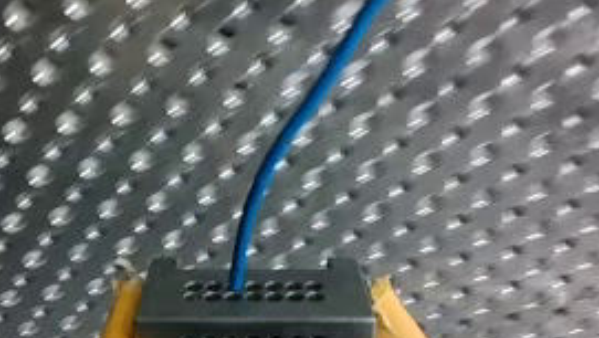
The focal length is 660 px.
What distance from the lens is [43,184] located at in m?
0.243

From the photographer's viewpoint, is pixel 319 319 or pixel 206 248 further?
pixel 206 248

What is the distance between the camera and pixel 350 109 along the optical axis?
0.230 metres

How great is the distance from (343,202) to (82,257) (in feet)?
0.357

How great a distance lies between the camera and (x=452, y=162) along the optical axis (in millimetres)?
245

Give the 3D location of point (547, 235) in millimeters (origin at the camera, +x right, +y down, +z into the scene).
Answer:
(95, 26, 267)

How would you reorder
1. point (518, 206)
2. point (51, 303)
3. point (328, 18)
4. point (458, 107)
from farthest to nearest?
point (51, 303), point (518, 206), point (458, 107), point (328, 18)

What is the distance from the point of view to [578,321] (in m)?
0.297

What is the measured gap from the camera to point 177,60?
0.217m

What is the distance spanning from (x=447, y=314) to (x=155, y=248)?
0.422 ft

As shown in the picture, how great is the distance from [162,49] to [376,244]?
0.114m

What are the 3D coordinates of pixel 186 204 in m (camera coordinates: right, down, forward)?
(-0.043, 0.013, 0.251)

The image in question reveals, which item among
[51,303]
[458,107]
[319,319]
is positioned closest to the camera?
[319,319]

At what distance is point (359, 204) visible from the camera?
0.835 ft

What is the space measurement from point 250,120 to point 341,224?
0.190 feet

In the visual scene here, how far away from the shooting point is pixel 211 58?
0.217 meters

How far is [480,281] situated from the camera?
0.280 meters

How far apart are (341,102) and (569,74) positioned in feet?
0.239

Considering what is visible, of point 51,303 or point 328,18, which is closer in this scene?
point 328,18

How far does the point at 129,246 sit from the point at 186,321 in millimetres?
152

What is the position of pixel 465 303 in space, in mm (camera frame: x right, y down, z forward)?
(70, 58, 288)

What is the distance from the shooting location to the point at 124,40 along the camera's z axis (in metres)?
0.212

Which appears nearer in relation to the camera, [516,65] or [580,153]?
[516,65]
